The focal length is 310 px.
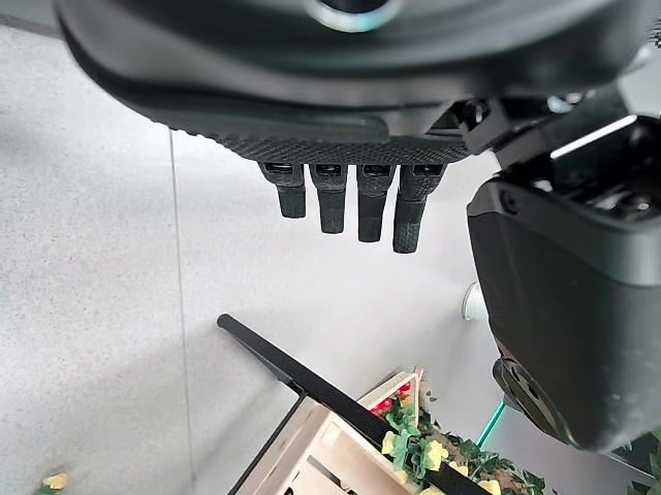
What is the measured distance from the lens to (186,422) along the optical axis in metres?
0.683

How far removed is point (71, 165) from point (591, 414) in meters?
0.640

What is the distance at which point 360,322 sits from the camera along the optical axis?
3.697ft

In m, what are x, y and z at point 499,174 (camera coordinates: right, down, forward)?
(0.032, -0.018, 0.066)

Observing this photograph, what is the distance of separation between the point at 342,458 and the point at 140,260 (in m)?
0.472

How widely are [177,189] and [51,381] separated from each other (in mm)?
373

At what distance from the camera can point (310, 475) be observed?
1.549 feet

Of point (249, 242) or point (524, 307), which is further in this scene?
point (249, 242)

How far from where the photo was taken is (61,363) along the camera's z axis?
1.644 feet

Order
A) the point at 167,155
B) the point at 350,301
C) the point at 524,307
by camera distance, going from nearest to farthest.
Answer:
the point at 524,307 < the point at 167,155 < the point at 350,301

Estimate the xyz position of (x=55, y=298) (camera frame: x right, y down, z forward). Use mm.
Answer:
(-451, 61, 481)

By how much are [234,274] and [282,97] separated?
0.702 meters

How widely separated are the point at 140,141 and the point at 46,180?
0.475 feet

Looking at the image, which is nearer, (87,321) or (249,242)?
(87,321)

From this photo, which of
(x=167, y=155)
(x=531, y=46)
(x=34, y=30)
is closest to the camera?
(x=531, y=46)

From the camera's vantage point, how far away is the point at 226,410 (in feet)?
2.480

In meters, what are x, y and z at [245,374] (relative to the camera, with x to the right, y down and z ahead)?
(-0.251, 0.289, 0.778)

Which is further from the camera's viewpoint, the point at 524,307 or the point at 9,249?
the point at 9,249

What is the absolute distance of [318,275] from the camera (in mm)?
916

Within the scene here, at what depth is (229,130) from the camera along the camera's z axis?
0.060 metres

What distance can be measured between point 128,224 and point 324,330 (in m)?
0.615

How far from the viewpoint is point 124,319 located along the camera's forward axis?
0.557m

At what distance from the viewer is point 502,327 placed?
8.1cm
